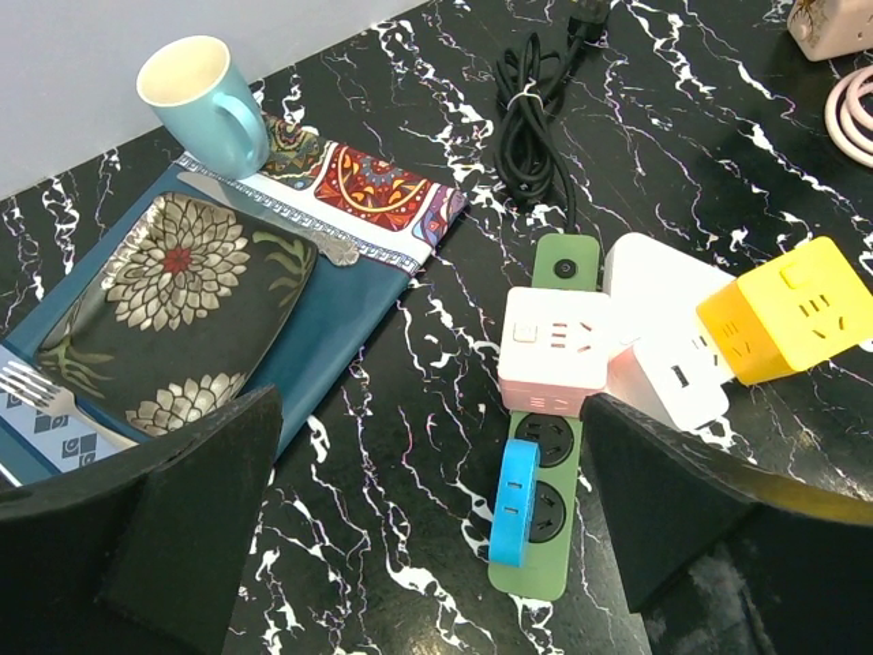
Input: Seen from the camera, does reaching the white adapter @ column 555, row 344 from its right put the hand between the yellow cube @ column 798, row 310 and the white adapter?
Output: yes
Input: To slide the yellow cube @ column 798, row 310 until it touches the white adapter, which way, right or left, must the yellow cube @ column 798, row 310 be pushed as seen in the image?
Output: left
